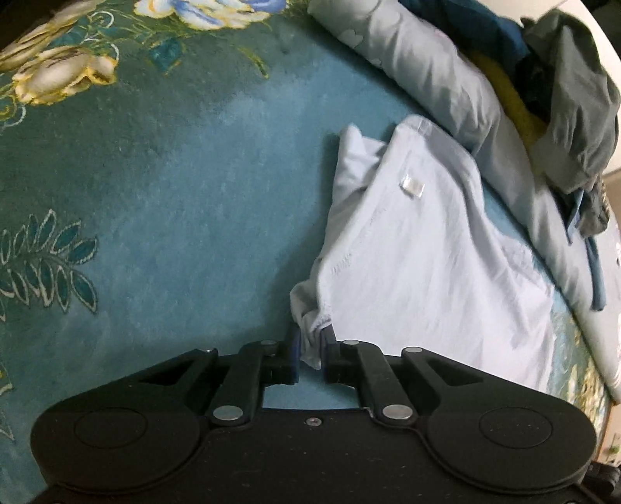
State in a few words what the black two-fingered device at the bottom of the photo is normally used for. Gripping and moving objects
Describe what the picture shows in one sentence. A black two-fingered gripper holds the edge of a pale garment lying on a teal floral fabric, with a rolled pale grey bundle and more clothes at the upper right.
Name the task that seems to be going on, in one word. Folding
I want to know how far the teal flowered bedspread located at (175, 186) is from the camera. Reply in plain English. 17.0 centimetres or so.
